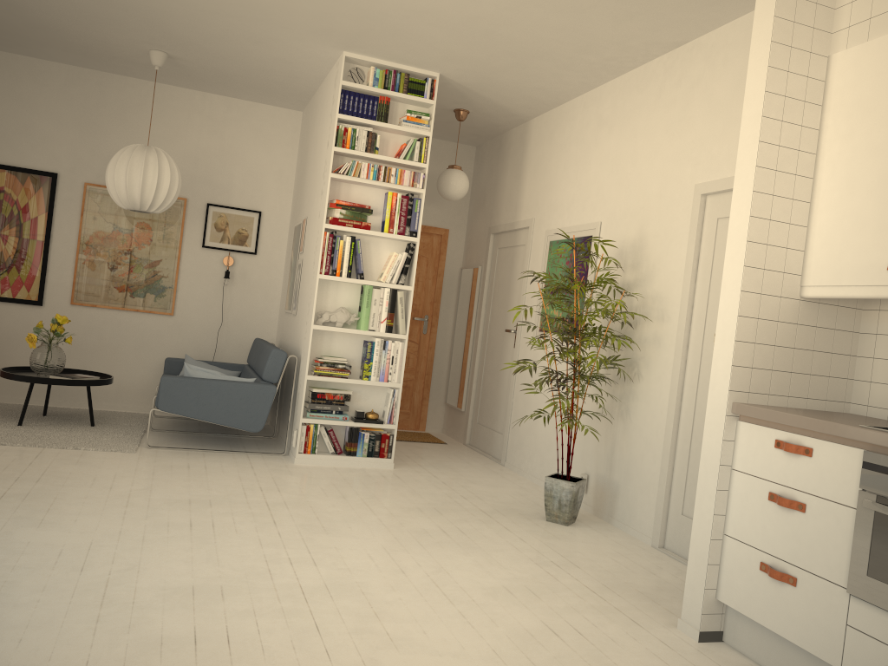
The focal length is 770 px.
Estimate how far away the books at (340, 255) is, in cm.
551.3
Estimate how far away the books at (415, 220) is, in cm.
568.7
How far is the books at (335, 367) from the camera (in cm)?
554.7
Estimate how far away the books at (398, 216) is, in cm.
565.0
